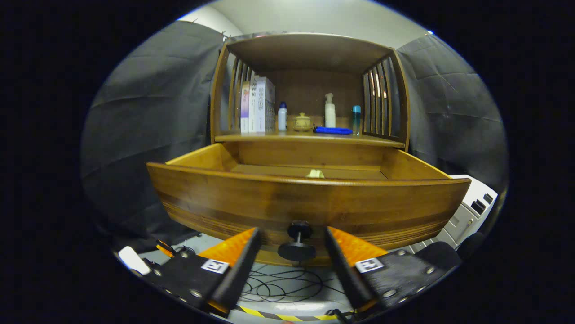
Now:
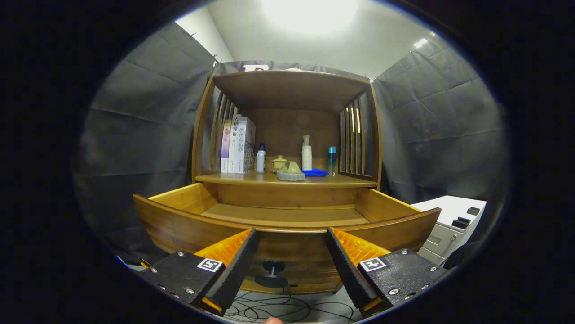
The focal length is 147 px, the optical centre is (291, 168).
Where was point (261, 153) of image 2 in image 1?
[283, 111]
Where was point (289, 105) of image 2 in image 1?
[309, 65]
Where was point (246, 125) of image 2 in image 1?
[265, 85]
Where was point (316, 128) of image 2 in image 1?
[339, 89]
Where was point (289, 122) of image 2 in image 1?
[310, 82]
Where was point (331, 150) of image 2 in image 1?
[355, 109]
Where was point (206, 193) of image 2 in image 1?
[227, 154]
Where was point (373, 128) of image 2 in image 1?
[400, 90]
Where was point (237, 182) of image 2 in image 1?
[259, 138]
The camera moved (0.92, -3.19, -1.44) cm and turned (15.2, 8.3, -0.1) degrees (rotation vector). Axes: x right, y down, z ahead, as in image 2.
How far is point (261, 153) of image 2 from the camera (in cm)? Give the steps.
In image 1: (283, 111)
Lens distortion: too large to triangulate
Depth ≈ 57.8 cm
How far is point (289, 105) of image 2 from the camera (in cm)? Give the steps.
In image 1: (309, 65)
Lens distortion: too large to triangulate
Depth ≈ 63.3 cm
